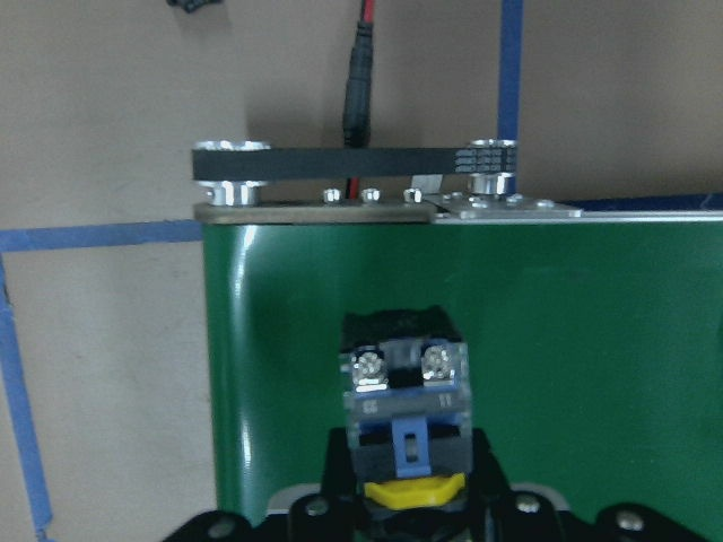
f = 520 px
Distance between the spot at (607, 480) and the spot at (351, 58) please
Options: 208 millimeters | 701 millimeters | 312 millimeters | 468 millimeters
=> 208 millimeters
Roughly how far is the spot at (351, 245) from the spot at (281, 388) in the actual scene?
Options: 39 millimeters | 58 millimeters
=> 58 millimeters
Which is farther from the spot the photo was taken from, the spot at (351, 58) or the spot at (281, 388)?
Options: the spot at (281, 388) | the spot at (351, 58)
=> the spot at (351, 58)
